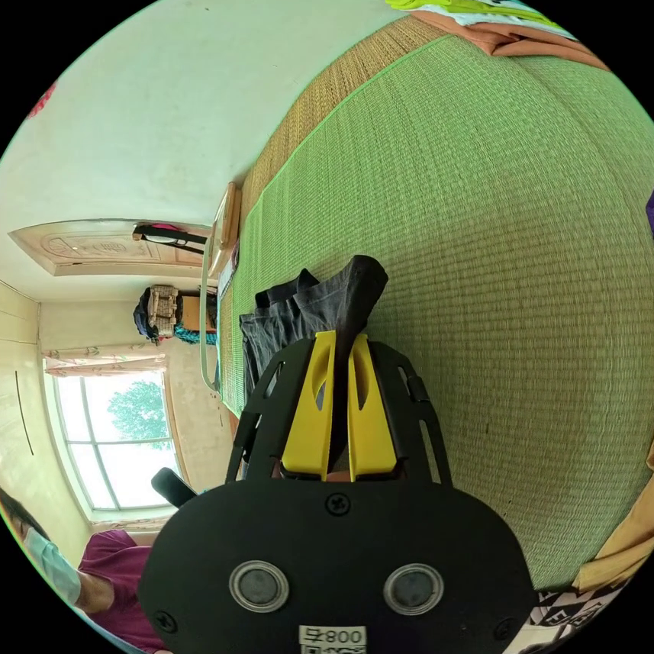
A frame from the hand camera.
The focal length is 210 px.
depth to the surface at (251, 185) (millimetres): 630
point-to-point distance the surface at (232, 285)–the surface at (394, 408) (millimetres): 803
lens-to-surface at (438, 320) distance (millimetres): 159
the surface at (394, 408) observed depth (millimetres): 73
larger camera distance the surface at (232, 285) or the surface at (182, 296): surface at (182, 296)
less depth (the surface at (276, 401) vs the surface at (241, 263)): surface at (276, 401)
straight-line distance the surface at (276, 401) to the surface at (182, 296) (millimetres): 2491
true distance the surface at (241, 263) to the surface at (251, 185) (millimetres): 289
